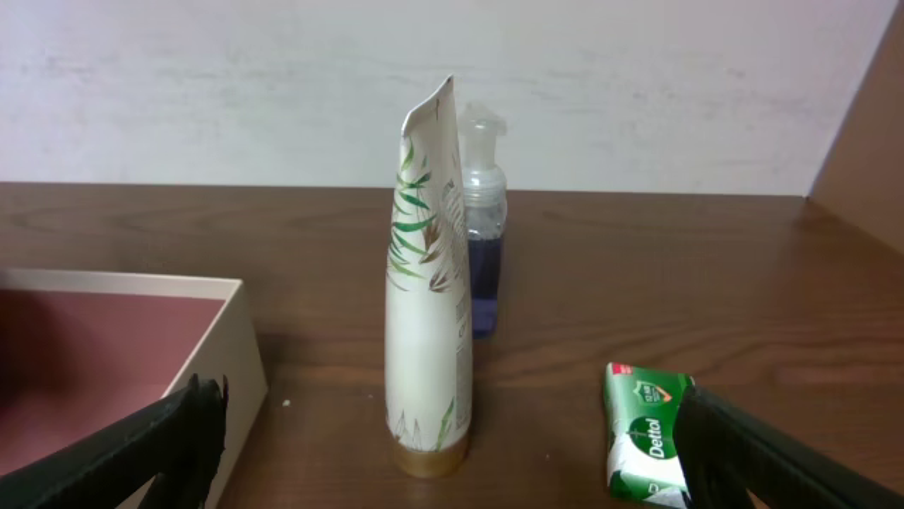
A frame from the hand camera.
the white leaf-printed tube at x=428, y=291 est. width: 37 millimeters
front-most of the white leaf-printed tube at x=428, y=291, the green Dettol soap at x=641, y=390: the white leaf-printed tube
